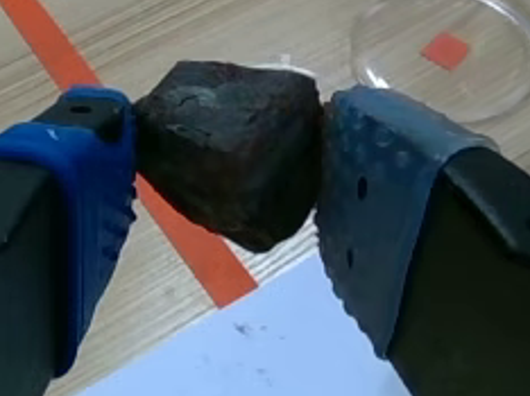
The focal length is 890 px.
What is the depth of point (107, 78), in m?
0.464
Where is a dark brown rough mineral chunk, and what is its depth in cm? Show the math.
Position in the image: (227, 136)
Endpoints: (138, 151), (317, 160)
Span in the image = √((317 - 138)² + (160 - 151)²) = 179 px
True span ≈ 2.8 cm
Depth = focal length × true span / span in the image = 890 × 2.8 / 179 = 13.9 cm
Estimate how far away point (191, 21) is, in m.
0.484
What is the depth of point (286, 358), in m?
0.352
